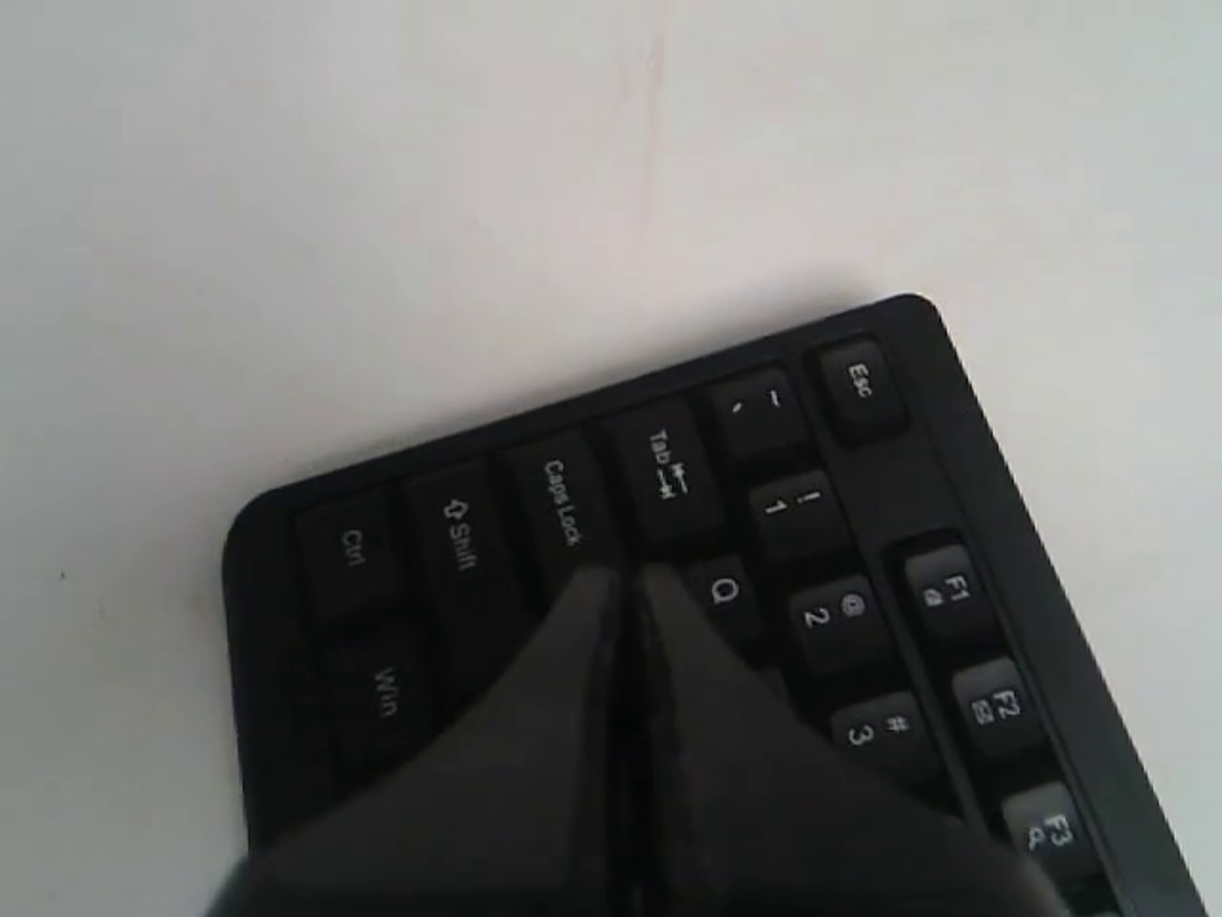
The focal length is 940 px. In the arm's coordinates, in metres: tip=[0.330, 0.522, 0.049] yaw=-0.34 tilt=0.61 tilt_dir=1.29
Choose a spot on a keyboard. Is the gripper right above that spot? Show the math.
Keyboard: pixel (898, 575)
Going straight down, the gripper lands at: (621, 677)
Gap right in the image ≈ 0.047 m
Gap up in the image ≈ 0.018 m
Image right, in the arm's axes = (cos(yaw), sin(yaw)) = (cos(-0.34), sin(-0.34)) = (0.943, -0.333)
Image up, in the arm's axes = (-sin(yaw), cos(yaw)) = (0.333, 0.943)
Move = gap right × image right + gap up × image up = 0.047 × (0.943, -0.333) + 0.018 × (0.333, 0.943) = (0.050, 0.001) m
Goal = tip + move = (0.330, 0.522) + (0.050, 0.001) = (0.380, 0.523) m
Length of the move = √(0.050² + 0.001²) = 0.050 m
Lined up (within 0.02 m)? 0.050 ≥ 0.02, so no
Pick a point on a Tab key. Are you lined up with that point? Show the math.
Tab key: pixel (669, 465)
Going straight down, the gripper lands at: (621, 677)
Gap right in the image ≈ 0.007 m
Gap up in the image ≈ 0.037 m
Image right, in the arm's axes = (cos(yaw), sin(yaw)) = (cos(-0.34), sin(-0.34)) = (0.943, -0.333)
Image up, in the arm's axes = (-sin(yaw), cos(yaw)) = (0.333, 0.943)
Move = gap right × image right + gap up × image up = 0.007 × (0.943, -0.333) + 0.037 × (0.333, 0.943) = (0.019, 0.033) m
Goal = tip + move = (0.330, 0.522) + (0.019, 0.033) = (0.349, 0.555) m
Length of the move = √(0.019² + 0.033²) = 0.038 m
Lined up (within 0.02 m)? 0.038 ≥ 0.02, so no
